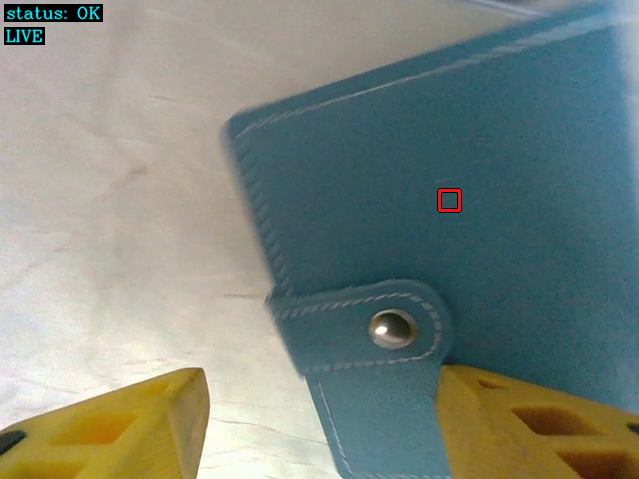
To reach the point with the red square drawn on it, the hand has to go right.
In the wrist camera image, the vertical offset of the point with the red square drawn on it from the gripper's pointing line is 4.5 cm up.
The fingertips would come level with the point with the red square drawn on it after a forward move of 0.6 cm.
